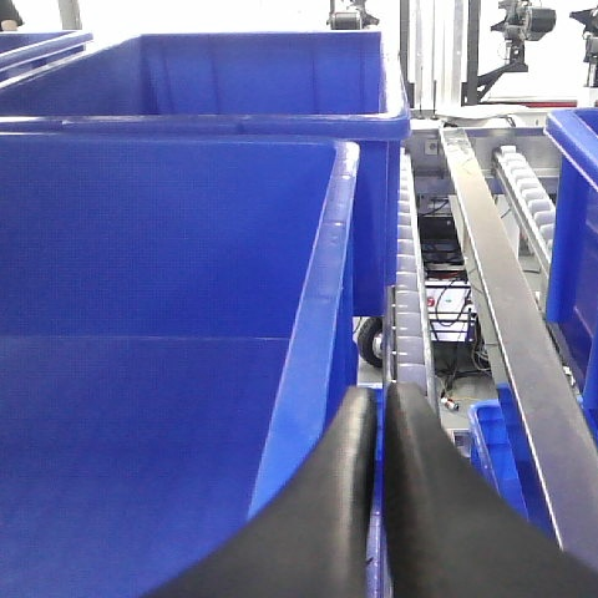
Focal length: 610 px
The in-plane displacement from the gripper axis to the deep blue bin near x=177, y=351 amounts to 14.9 cm to the left and 15.5 cm down.
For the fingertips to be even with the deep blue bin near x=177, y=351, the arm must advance 30.9 cm.
